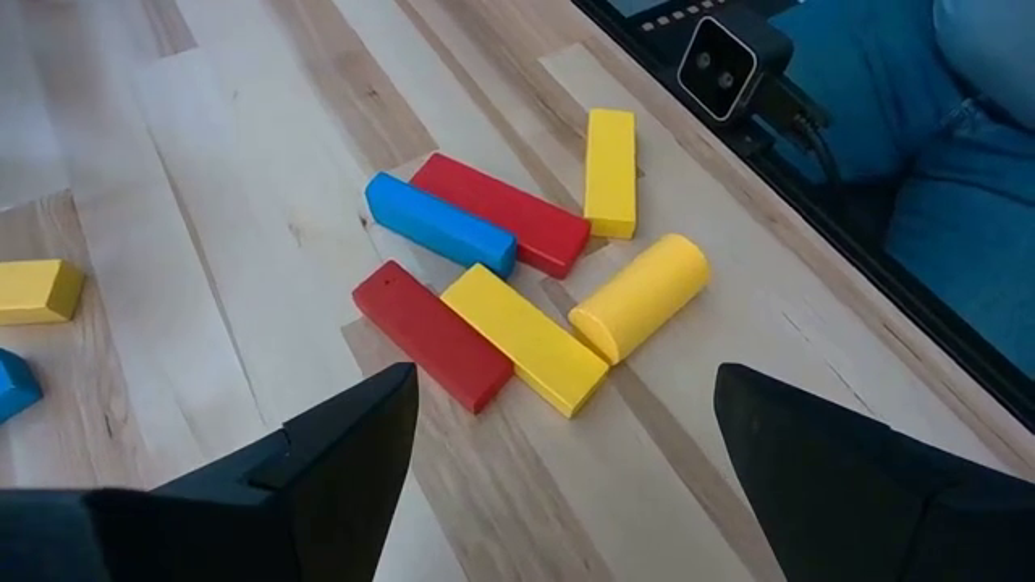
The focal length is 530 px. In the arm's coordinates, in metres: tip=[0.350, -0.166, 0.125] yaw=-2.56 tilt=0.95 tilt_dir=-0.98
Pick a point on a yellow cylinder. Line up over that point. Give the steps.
Yellow cylinder: pixel (655, 285)
Spot straight below the gripper: (555, 508)
Error right in the image ≈ 0.044 m
Error up in the image ≈ 0.081 m
Image right, in the arm's axes = (cos(yaw), sin(yaw)) = (cos(-2.56), sin(-2.56)) = (-0.836, -0.549)
Image up, in the arm's axes = (-sin(yaw), cos(yaw)) = (0.549, -0.836)
Move = error right × image right + error up × image up = 0.044 × (-0.836, -0.549) + 0.081 × (0.549, -0.836) = (0.008, -0.092) m
New position = tip + move = (0.350, -0.166) + (0.008, -0.092) = (0.358, -0.258) m
Distance to move = √(0.008² + (-0.092)²) = 0.092 m
Already lined up (within 0.02 m)? 0.092 ≥ 0.02, so no
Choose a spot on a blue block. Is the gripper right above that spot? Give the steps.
Blue block: pixel (426, 219)
Spot straight below the gripper: (555, 508)
Error right in the image ≈ -0.055 m
Error up in the image ≈ 0.118 m
Image right, in the arm's axes = (cos(yaw), sin(yaw)) = (cos(-2.56), sin(-2.56)) = (-0.836, -0.549)
Image up, in the arm's axes = (-sin(yaw), cos(yaw)) = (0.549, -0.836)
Move = error right × image right + error up × image up = -0.055 × (-0.836, -0.549) + 0.118 × (0.549, -0.836) = (0.111, -0.068) m
New position = tip + move = (0.350, -0.166) + (0.111, -0.068) = (0.461, -0.234) m
Distance to move = √(0.111² + (-0.068)²) = 0.130 m
Lined up (within 0.02 m)? 0.130 ≥ 0.02, so no
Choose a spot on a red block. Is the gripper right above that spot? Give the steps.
Red block: pixel (547, 228)
Spot straight below the gripper: (555, 508)
Error right in the image ≈ 0.000 m
Error up in the image ≈ 0.120 m
Image right, in the arm's axes = (cos(yaw), sin(yaw)) = (cos(-2.56), sin(-2.56)) = (-0.836, -0.549)
Image up, in the arm's axes = (-sin(yaw), cos(yaw)) = (0.549, -0.836)
Move = error right × image right + error up × image up = 0.000 × (-0.836, -0.549) + 0.120 × (0.549, -0.836) = (0.066, -0.100) m
New position = tip + move = (0.350, -0.166) + (0.066, -0.100) = (0.416, -0.266) m
Distance to move = √(0.066² + (-0.100)²) = 0.120 m
Lined up (within 0.02 m)? 0.120 ≥ 0.02, so no
